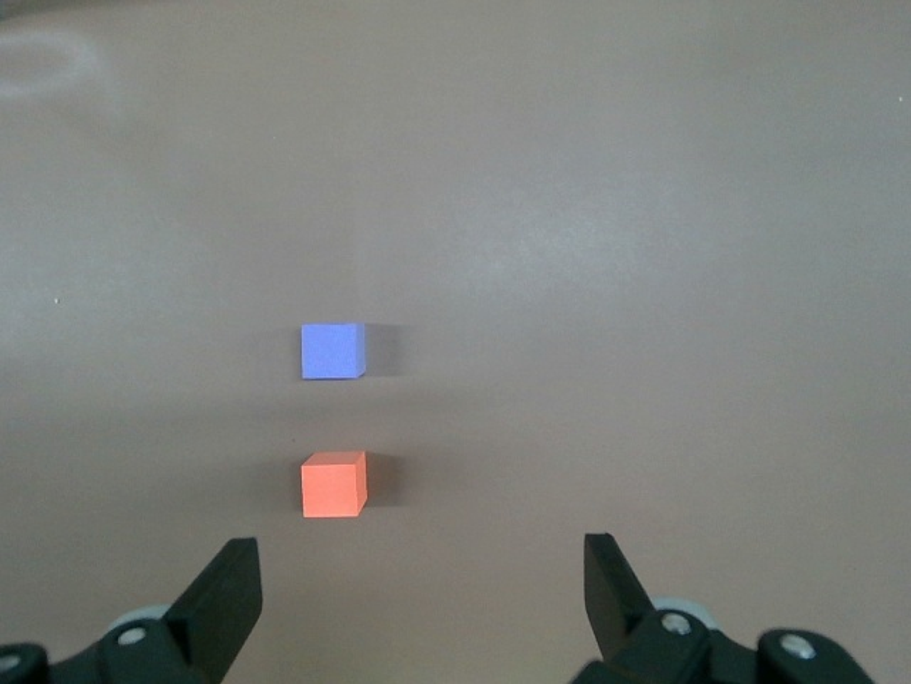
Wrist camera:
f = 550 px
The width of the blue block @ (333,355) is 6.8cm.
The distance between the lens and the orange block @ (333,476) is 61.7cm.
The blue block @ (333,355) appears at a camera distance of 60.5cm.
